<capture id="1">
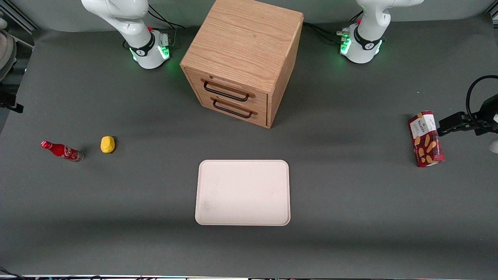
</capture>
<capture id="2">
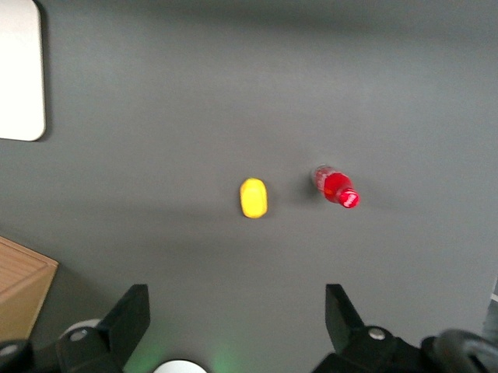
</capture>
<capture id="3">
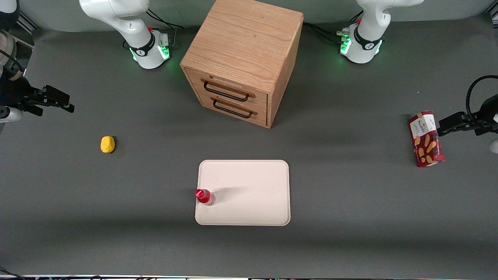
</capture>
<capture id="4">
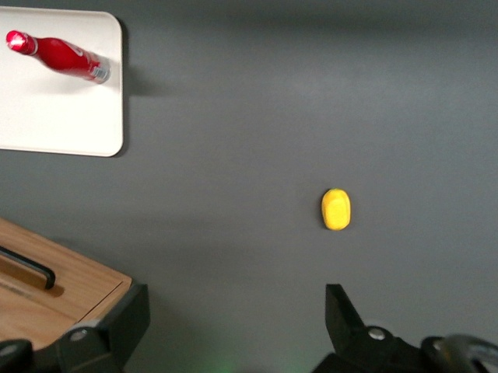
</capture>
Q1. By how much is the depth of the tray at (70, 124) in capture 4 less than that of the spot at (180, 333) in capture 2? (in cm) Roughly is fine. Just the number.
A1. 9

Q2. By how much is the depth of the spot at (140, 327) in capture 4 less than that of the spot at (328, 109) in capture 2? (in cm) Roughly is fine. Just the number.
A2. 44

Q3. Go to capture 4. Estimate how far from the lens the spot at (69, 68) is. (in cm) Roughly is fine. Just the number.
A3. 47

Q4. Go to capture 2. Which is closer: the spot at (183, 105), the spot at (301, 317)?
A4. spot at (183, 105)

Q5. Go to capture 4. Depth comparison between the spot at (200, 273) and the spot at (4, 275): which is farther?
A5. spot at (200, 273)

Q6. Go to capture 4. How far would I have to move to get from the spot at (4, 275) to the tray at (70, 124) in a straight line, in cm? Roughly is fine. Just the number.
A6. 29

